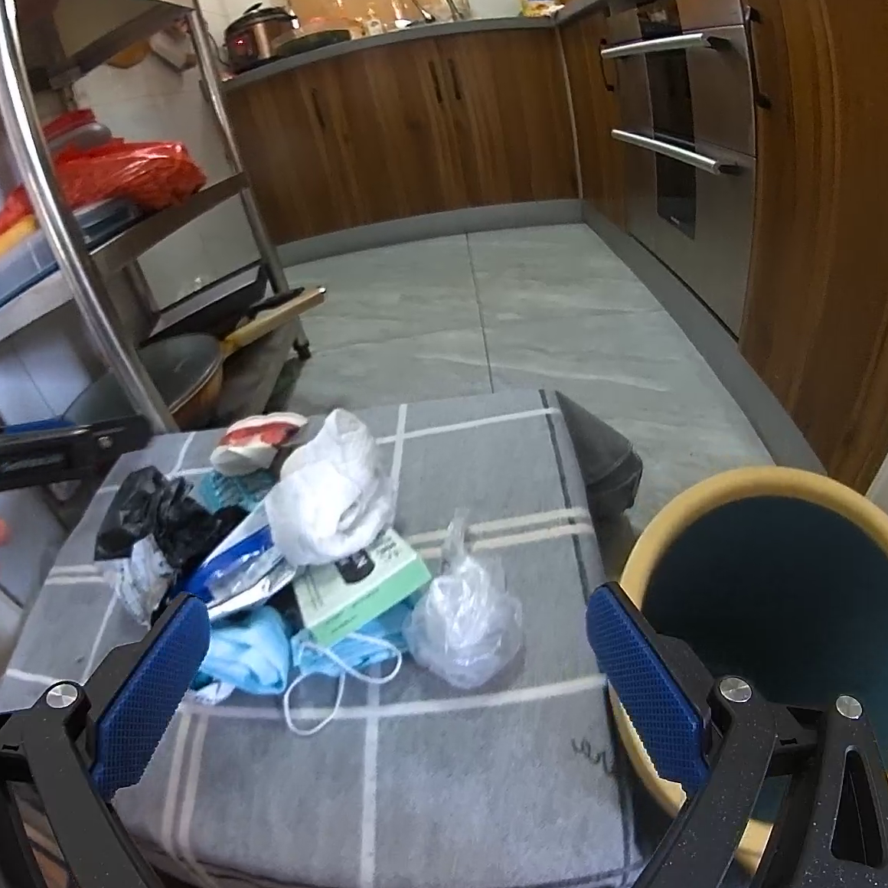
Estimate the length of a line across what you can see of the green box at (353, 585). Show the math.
Physical span ≈ 7.0 cm
Edge pixels: (302, 618), (413, 547)
Span in the image = √((413 − 302)² + (618 − 547)²) = 132 px
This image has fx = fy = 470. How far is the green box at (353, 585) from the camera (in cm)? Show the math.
Depth = focal length × physical span / span in the image = 470 × 7.0 / 132 = 24.9 cm
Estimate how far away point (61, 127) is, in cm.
51.2
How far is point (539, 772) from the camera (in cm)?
20.0
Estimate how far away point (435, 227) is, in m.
1.527
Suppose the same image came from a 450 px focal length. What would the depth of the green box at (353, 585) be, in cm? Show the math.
Depth = focal length × physical span / span in the image = 450 × 7.0 / 132 = 23.9 cm
